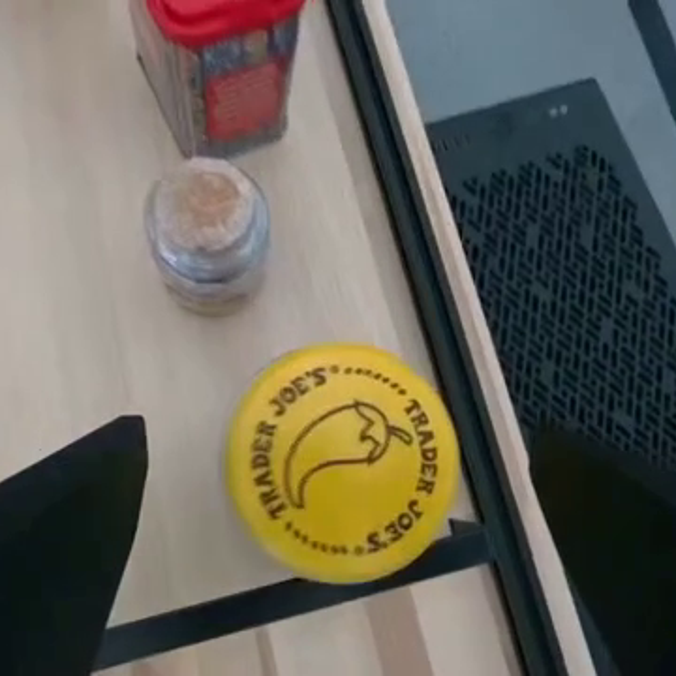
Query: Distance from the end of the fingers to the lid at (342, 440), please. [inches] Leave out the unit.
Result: 0.5
